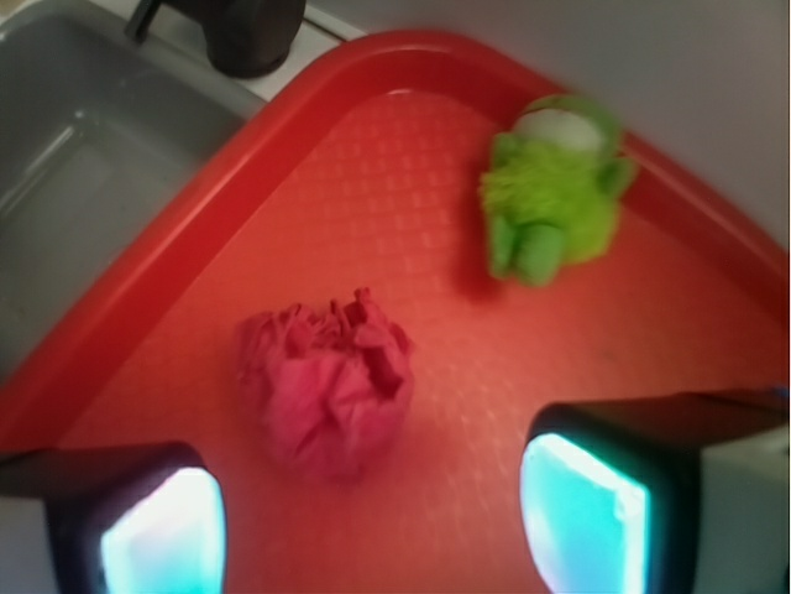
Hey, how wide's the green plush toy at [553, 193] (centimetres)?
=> 4.2
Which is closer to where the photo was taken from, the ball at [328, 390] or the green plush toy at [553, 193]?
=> ball
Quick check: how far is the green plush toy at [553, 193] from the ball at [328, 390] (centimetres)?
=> 8.6
